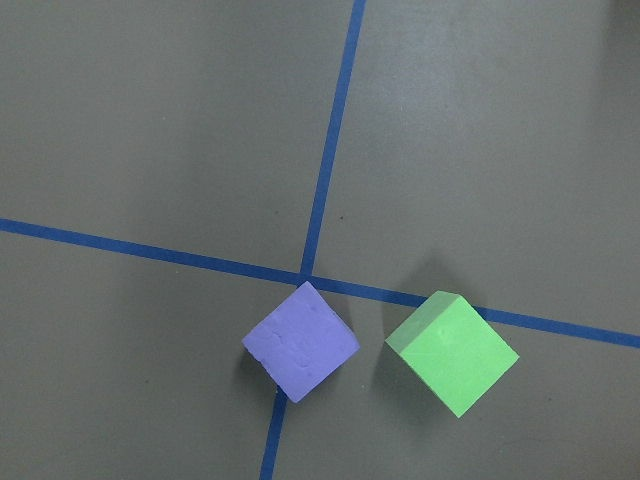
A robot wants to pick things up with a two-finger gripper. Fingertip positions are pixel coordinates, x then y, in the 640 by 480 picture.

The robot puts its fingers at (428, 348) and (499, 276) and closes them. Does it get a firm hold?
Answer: No

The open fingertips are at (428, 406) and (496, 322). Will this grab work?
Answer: Yes

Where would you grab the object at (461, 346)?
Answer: [[407, 386], [485, 310]]

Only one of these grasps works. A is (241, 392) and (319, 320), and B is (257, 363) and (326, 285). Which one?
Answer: B

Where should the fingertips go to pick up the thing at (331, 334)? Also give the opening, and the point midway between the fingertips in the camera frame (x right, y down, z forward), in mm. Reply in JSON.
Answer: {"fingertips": [[261, 373], [343, 299]], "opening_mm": 83, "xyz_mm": [-13, 74, 350]}

